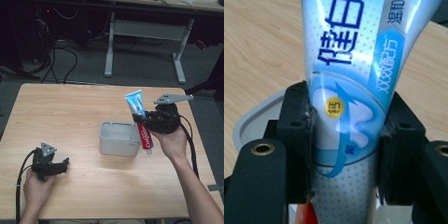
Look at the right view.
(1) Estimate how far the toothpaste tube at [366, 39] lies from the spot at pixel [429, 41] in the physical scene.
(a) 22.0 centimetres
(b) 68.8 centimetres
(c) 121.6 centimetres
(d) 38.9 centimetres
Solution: (d) 38.9 centimetres
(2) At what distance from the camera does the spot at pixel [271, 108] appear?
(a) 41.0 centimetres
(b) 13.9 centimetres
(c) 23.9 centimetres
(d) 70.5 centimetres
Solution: (c) 23.9 centimetres
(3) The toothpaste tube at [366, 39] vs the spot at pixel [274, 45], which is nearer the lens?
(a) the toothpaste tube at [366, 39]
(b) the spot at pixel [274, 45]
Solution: (a) the toothpaste tube at [366, 39]
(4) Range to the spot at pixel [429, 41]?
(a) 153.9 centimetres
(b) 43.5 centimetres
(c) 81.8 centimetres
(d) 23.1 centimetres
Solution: (b) 43.5 centimetres
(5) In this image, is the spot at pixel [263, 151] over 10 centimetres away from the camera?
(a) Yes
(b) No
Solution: (b) No
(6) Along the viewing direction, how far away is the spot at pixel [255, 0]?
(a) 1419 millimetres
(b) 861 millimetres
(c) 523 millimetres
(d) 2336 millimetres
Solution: (c) 523 millimetres
